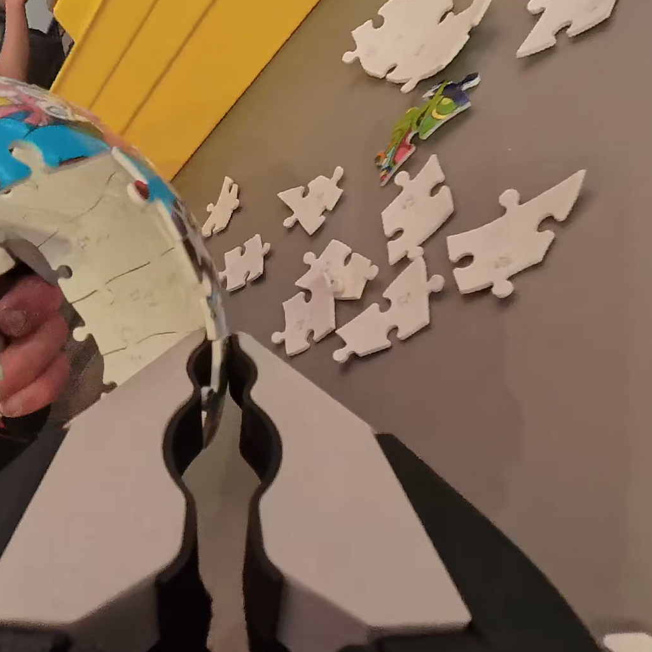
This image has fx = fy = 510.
camera range to the surface at (475, 548) = 3.0 inches.
the surface at (392, 635)–the surface at (130, 10) distance = 13.2 inches.
farther target (the surface at (392, 635), the surface at (487, 131)) = The surface at (487, 131).
Euclidean distance the surface at (487, 131) to the surface at (475, 548) = 6.5 inches.
sensor-to-surface at (572, 6) distance = 7.9 inches.
spatial distance the surface at (572, 6) to the surface at (22, 207) = 7.3 inches.
sensor-to-surface at (266, 63) distance = 13.6 inches.
estimated depth of the surface at (22, 207) = 4.8 inches.
